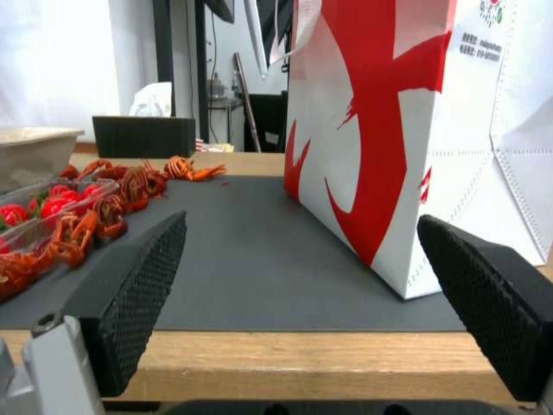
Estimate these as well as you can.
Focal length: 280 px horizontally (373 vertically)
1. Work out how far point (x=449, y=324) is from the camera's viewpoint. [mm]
215 mm
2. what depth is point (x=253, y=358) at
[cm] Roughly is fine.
19 cm
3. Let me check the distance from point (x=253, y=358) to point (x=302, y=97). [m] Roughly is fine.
0.28 m
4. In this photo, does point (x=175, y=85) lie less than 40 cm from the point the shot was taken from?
nope
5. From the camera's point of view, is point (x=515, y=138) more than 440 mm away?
nope
